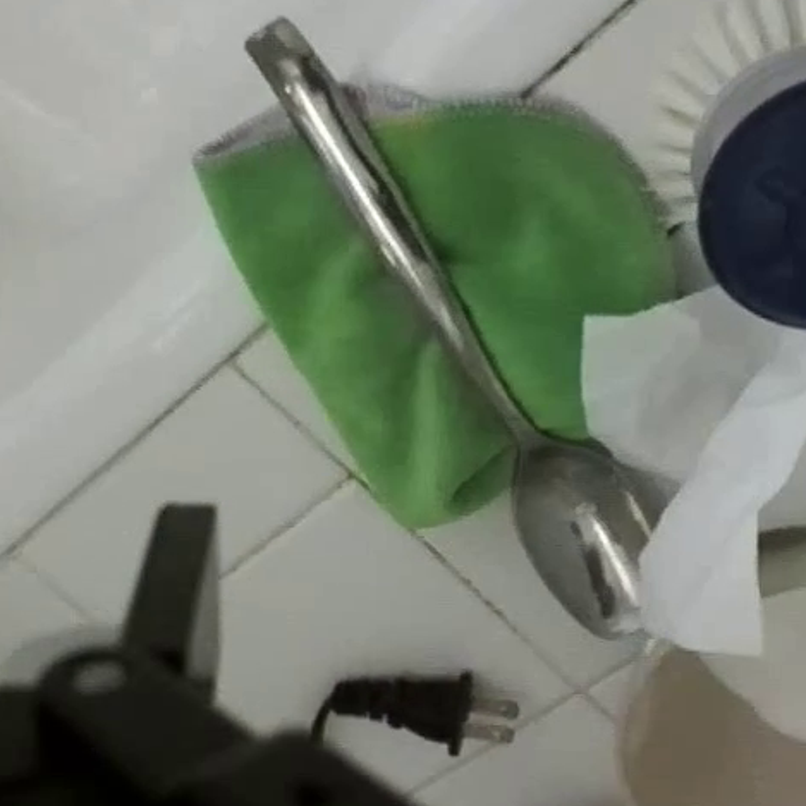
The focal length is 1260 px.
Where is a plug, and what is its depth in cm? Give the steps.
Pixel: (432, 707)
Edge pixels: (318, 714), (518, 714)
Apparent size = 518 − 318 = 200 px
Physical size ≈ 6.8 cm
Depth = focal length × physical size ÷ apparent size = 1260 × 6.8 ÷ 200 = 42.8 cm
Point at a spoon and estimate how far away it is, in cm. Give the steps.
Pixel: (578, 509)
Edge pixels: (303, 36), (640, 626)
Apparent size = √((640 − 303)² + (626 − 36)²) = 679 px
Physical size ≈ 18.8 cm
Depth = focal length × physical size ÷ apparent size = 1260 × 18.8 ÷ 679 = 34.9 cm
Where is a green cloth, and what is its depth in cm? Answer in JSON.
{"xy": [531, 200], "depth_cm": 33.9}
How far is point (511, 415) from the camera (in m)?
0.36
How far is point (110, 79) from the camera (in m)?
0.54
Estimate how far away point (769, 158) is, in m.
0.26
